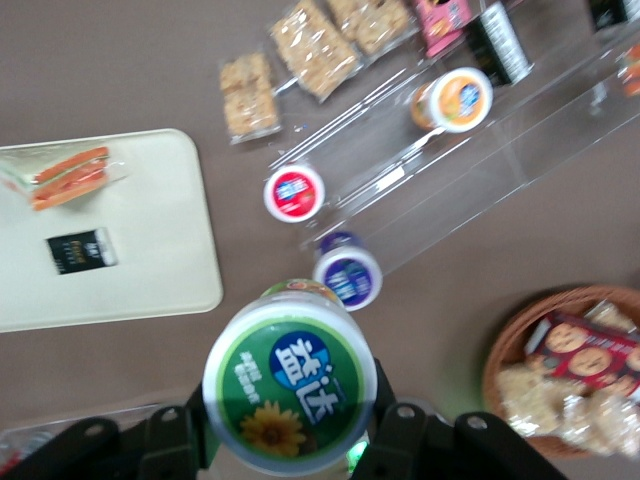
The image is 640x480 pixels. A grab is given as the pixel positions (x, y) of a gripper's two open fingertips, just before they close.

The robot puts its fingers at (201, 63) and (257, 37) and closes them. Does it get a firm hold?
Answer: No

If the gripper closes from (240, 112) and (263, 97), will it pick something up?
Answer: No

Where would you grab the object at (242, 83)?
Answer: [[218, 104], [283, 91]]

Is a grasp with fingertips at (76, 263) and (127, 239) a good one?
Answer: No

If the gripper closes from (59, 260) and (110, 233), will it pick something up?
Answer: Yes

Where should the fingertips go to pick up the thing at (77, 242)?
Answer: [[77, 224], [95, 273]]

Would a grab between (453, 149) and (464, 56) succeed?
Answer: Yes

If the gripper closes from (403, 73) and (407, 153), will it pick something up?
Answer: No

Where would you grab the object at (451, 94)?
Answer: [[444, 63], [455, 142]]

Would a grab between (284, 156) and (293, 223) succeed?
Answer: Yes

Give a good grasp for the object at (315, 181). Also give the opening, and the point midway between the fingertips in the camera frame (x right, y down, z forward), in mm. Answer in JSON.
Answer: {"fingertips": [[262, 175], [330, 203]], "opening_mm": 75, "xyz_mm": [-29, -52, 398]}

